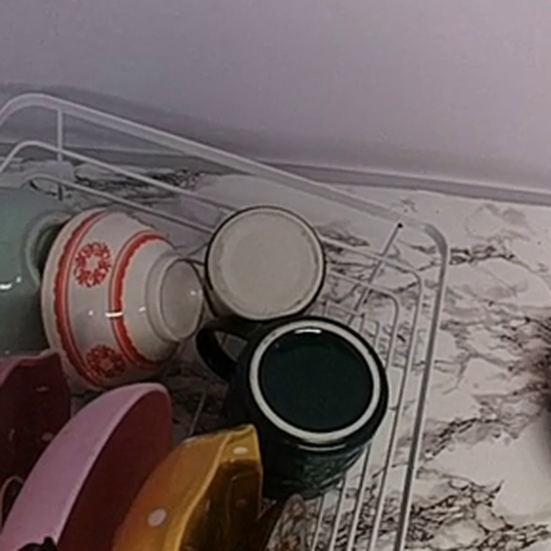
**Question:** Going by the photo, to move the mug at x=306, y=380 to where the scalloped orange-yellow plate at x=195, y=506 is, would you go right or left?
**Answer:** left

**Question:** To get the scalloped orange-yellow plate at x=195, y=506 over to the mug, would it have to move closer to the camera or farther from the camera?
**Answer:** farther

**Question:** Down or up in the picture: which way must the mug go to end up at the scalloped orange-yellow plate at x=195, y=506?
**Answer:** down

